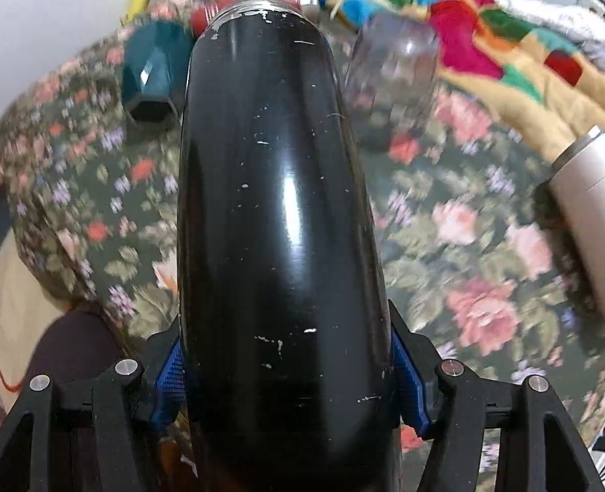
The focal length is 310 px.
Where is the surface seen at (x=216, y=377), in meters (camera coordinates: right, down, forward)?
(-0.020, 0.031, 0.067)

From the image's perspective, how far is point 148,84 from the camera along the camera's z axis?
0.200m

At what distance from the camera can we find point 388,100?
0.631ft

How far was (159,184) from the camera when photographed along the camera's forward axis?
0.730 feet

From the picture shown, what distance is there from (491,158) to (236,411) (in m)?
0.256

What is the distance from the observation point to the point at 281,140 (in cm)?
7.7

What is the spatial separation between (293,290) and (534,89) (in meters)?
0.575

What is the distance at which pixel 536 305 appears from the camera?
0.179 meters

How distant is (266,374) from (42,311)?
1.795ft

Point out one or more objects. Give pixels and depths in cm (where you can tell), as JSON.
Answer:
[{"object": "clear glass", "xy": [396, 63]}, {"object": "black cup", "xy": [279, 206], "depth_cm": 7.2}, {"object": "dark green faceted cup", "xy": [154, 69], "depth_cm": 20.1}]

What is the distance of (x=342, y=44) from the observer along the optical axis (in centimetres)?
27.4

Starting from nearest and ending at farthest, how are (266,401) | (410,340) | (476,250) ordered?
(266,401) < (410,340) < (476,250)

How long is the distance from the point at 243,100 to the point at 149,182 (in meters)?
0.179

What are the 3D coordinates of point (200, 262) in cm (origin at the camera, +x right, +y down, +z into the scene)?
(-2.5, 0.4, 7.4)

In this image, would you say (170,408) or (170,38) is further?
(170,38)

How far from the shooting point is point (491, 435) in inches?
6.00

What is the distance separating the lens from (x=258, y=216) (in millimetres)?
72

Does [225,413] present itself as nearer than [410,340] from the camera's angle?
Yes
